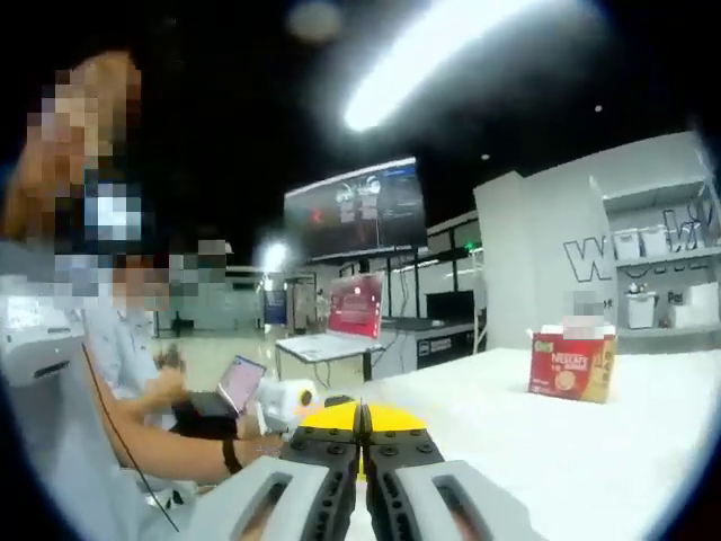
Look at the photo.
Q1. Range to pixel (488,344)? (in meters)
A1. 2.594m

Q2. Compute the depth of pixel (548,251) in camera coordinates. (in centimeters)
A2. 209.4cm

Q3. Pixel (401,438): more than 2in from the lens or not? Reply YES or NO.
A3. YES

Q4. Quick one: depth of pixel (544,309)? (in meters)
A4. 2.129m

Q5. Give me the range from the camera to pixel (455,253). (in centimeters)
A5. 394.0cm

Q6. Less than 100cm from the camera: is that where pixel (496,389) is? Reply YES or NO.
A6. YES

